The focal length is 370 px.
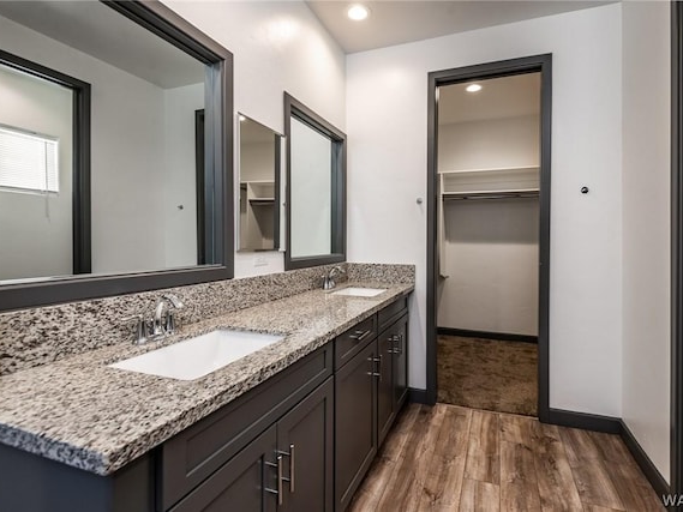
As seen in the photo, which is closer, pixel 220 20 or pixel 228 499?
pixel 228 499

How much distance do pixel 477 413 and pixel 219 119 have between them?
2.51 m

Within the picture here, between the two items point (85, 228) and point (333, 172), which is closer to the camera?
point (85, 228)

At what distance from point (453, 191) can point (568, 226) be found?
7.09 ft

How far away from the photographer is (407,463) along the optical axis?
6.66 feet

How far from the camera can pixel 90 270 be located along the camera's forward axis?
4.03 feet

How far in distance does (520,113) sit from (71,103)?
4147 mm

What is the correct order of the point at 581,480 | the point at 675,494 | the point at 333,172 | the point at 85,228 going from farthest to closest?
the point at 333,172, the point at 581,480, the point at 675,494, the point at 85,228

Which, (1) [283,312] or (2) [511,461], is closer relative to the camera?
(1) [283,312]

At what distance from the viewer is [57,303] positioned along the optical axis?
3.40ft

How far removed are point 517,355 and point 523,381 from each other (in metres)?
0.74

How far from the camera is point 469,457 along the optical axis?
2082 mm

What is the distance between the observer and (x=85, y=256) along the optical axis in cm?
124

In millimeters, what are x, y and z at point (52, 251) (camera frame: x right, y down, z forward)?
(-898, -15, 1159)

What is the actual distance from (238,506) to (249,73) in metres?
1.80

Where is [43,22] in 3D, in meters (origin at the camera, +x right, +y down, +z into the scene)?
(-0.90, -0.71, 1.13)

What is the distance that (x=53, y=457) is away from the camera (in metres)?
0.62

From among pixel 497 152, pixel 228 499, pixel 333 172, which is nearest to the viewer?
pixel 228 499

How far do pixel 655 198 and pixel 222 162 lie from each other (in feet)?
6.85

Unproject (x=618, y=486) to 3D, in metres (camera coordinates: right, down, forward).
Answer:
(1.39, 1.16, 1.82)

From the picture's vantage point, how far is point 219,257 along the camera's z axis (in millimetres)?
1655

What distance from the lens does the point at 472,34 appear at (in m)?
2.65

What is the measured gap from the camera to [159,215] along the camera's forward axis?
5.09 feet
